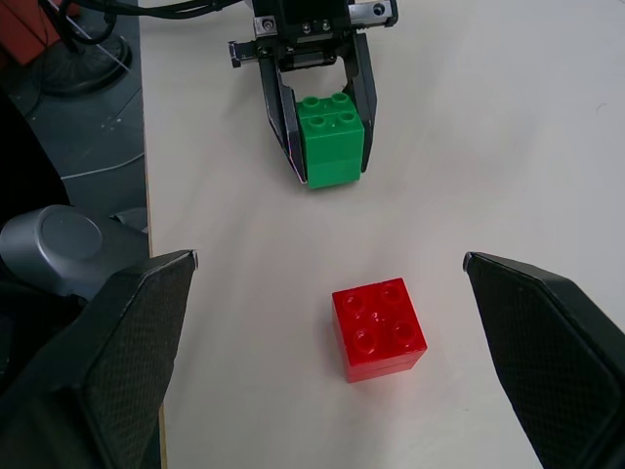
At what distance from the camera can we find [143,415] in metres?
0.070

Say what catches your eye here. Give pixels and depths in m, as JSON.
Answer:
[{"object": "red cube", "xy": [380, 330], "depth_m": 0.147}]

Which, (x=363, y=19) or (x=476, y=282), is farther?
(x=363, y=19)

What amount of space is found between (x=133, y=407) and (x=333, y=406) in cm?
11.7

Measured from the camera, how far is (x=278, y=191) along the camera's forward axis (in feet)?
0.754

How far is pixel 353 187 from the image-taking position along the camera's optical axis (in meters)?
0.227

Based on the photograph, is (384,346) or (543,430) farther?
(384,346)

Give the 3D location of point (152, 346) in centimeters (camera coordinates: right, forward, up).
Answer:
(-3.0, 7.4, -2.2)

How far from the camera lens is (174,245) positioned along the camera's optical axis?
0.216 m

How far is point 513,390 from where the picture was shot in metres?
0.079

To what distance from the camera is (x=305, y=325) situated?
185mm

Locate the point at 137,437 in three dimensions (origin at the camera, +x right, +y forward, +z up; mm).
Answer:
(-30, 67, -36)

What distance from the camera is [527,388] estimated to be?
2.93 inches

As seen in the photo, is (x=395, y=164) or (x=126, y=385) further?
(x=395, y=164)

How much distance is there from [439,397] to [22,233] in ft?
1.206

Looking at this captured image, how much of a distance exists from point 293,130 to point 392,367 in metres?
0.128

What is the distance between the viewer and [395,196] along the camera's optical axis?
221mm
